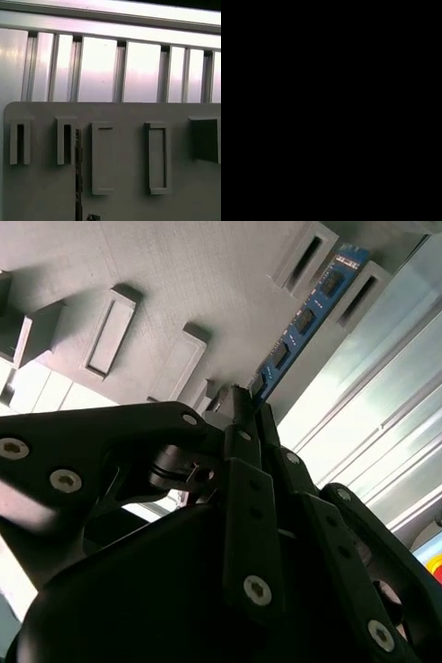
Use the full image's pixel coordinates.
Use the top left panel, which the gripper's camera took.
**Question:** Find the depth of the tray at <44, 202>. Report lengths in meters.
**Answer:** 0.242 m from the camera.

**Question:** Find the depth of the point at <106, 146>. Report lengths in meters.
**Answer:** 0.247 m from the camera.

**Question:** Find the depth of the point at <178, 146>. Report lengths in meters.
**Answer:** 0.268 m from the camera.

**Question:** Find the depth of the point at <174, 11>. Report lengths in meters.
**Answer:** 0.277 m from the camera.

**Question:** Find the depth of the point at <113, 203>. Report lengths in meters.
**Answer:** 0.254 m from the camera.

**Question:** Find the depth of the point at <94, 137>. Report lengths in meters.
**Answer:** 0.244 m from the camera.

